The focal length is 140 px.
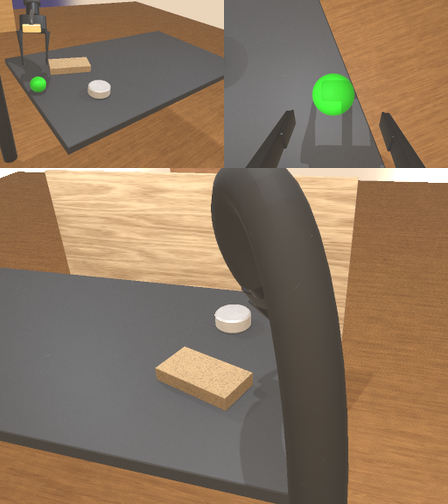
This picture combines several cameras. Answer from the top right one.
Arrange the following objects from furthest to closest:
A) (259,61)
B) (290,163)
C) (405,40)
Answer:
(405,40) > (259,61) > (290,163)

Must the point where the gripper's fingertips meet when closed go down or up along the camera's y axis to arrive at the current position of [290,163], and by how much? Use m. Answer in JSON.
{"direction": "down", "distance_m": 0.085}

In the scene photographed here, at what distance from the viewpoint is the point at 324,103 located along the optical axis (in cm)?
16.4

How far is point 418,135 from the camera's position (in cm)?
97.5

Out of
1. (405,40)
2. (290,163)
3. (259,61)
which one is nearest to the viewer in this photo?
(290,163)

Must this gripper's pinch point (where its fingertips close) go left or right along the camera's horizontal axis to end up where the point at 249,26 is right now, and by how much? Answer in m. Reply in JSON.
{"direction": "left", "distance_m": 0.146}

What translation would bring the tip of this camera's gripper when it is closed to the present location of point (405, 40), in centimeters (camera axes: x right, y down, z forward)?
(54.3, -36.6, 96.5)

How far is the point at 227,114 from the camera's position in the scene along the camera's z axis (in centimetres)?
21.0

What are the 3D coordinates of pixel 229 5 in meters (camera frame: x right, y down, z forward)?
(-0.182, -0.135, 0.238)

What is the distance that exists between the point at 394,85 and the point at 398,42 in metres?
0.343

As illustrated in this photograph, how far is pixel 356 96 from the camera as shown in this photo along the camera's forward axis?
217 mm

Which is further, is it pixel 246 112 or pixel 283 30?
pixel 283 30

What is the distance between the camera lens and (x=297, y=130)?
0.682 ft

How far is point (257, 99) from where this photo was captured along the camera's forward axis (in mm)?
214

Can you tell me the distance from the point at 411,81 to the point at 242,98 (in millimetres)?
1080

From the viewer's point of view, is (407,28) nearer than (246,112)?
No

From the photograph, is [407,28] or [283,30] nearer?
[283,30]

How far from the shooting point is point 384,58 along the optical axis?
41.70 inches

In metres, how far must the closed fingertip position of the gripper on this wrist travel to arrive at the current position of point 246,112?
0.166

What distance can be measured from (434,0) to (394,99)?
894 millimetres

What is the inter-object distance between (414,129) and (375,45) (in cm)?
67.9

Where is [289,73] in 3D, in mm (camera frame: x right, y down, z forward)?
(-74, -17, 221)

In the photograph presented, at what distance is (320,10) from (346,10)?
3.275 ft

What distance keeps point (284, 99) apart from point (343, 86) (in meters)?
0.104

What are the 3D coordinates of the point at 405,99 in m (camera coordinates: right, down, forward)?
(0.504, 0.116, 1.013)

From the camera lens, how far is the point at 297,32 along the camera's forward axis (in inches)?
9.13

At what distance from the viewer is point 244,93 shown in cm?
21.5
